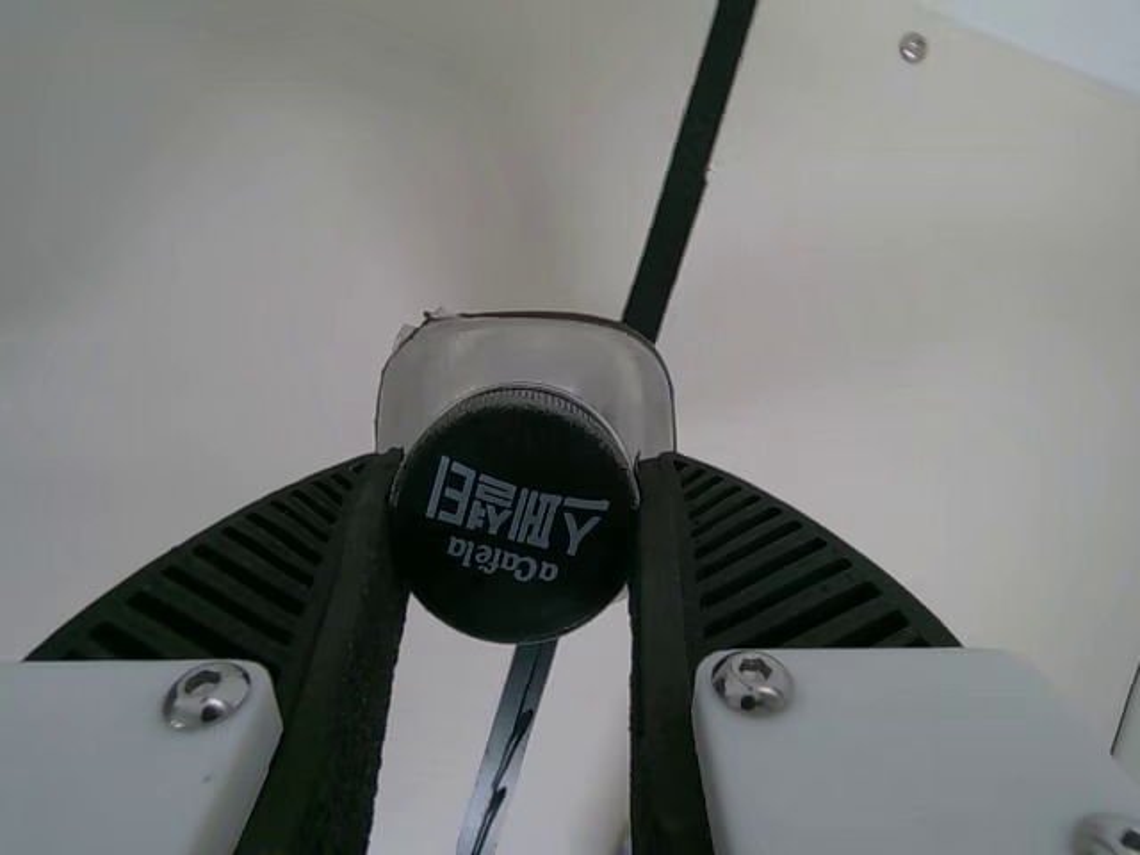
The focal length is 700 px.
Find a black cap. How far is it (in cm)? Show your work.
Position in the image: (517, 488)
Opposite edges: (392, 514), (635, 514)
Apparent span = 635 − 392 = 243 px
Actual span ≈ 3.7 cm
Depth = focal length × actual span ÷ apparent span = 700 × 3.7 ÷ 243 = 10.7 cm
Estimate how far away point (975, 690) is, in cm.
6.2
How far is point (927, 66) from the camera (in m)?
0.334
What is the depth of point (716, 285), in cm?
32.7
